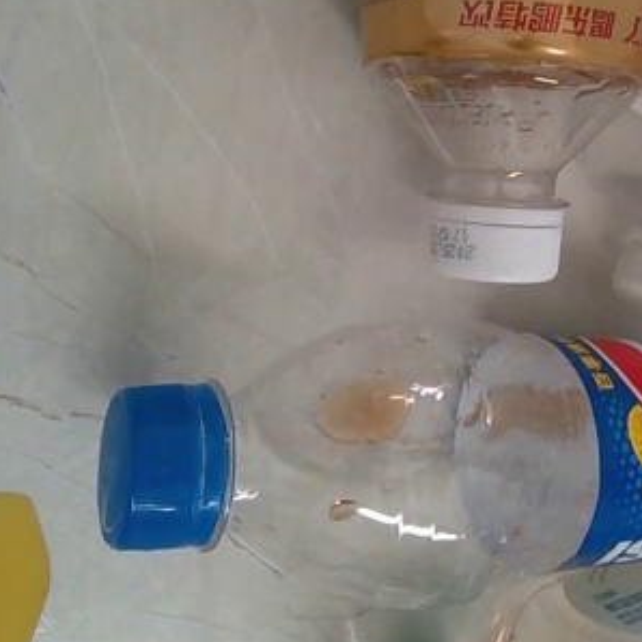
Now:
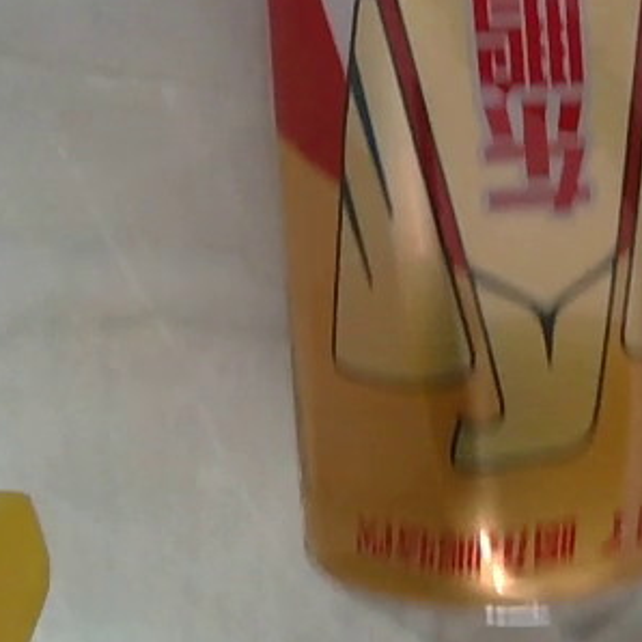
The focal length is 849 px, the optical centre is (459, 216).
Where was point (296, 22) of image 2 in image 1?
out of view
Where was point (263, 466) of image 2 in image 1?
[296, 51]
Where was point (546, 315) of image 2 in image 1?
out of view
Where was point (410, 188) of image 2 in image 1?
out of view
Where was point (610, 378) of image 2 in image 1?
out of view
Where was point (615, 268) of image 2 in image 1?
out of view
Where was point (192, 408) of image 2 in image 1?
out of view
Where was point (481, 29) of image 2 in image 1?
out of view
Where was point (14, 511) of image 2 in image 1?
on the gripper
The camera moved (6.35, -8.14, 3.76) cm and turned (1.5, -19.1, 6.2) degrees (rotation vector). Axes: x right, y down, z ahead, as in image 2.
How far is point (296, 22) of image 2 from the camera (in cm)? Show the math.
Match in image 1: out of view, so can't triangulate
Estimated depth: about 11.0 cm
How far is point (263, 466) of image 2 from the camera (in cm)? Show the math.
Match in image 1: (296, 51)
Lens distortion: small
Without the rotation = (296, 51) rotated by (-1.5, 19.1, -6.2) degrees = (566, 79)
Parallax in y = 79 - 466 = -387 px
Pixels from centre = 79 - 216 = -137 px
Depth = (focal length * move down - pixels from centre * move ahead) / parallax = (849 * (-8.14) - (-137) * 3.76) / (-387) = (-6910.86 - (-515.12)) / (-387) = -6395.74 / (-387) = 16.5 cm
